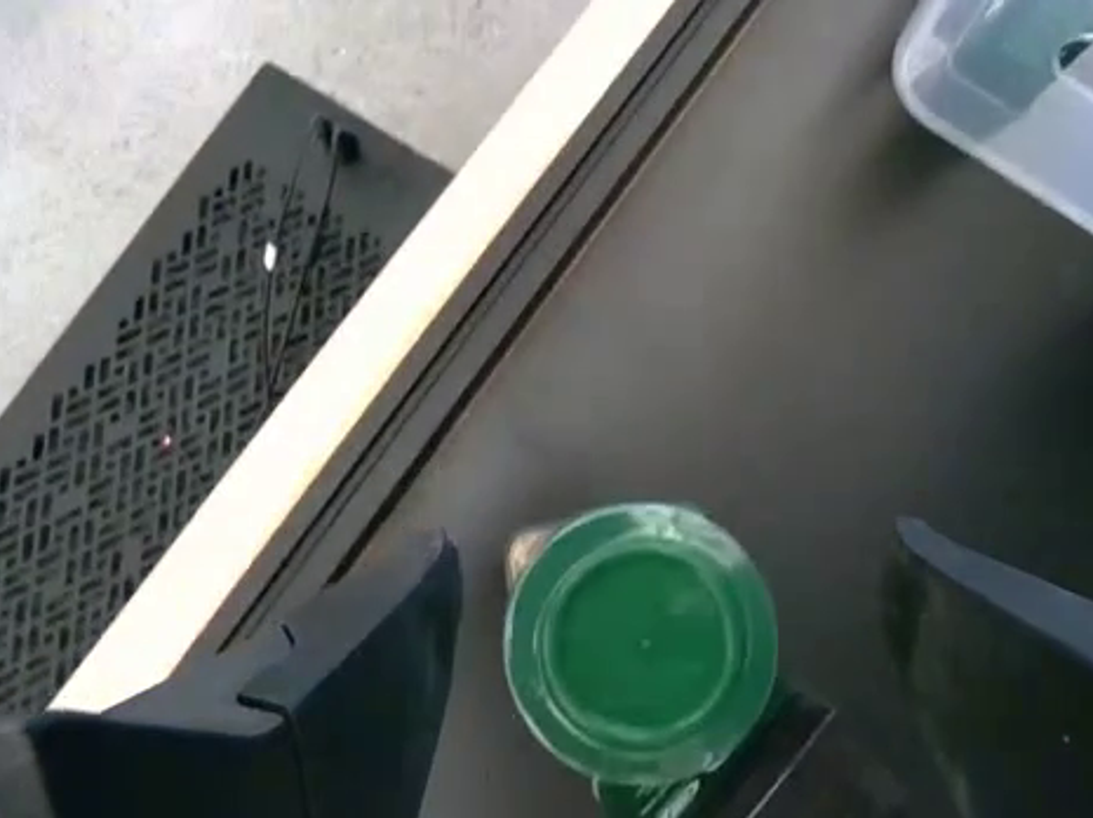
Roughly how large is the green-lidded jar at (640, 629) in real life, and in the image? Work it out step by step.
Actual span ≈ 4.4 cm
Edges: (640, 504), (640, 783)
Span in pixels = 783 - 504 = 279 px
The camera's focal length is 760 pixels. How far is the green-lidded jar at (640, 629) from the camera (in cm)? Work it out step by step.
Distance = focal length × actual span / span in pixels = 760 × 4.4 / 279 = 12.0 cm
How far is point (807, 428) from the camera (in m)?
0.24
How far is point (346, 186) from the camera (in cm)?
49.7
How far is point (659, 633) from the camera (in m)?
0.12
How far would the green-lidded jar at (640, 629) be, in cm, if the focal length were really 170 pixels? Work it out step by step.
Distance = focal length × actual span / span in pixels = 170 × 4.4 / 279 = 2.7 cm
